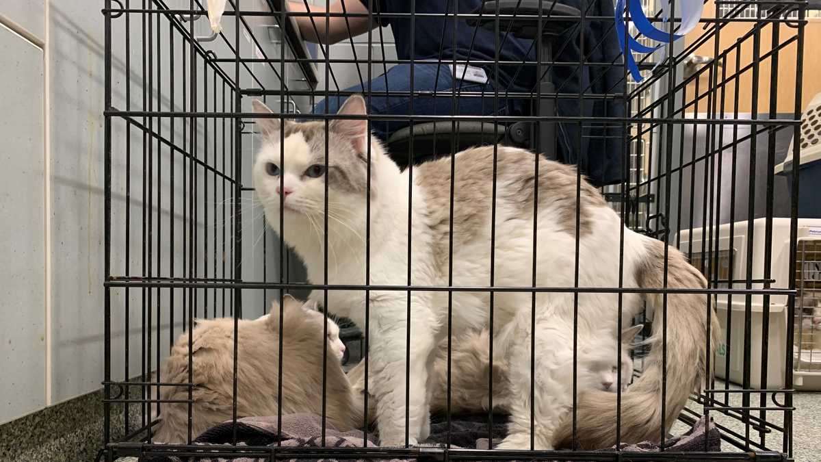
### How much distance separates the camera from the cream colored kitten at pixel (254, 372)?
About 83.6 centimetres.

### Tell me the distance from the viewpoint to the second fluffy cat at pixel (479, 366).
About 101.6 centimetres.

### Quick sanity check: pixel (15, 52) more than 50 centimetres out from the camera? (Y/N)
Y.

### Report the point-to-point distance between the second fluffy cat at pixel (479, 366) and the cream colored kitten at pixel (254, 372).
About 32.3 centimetres.

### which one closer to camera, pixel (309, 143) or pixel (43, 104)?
Pixel (43, 104).

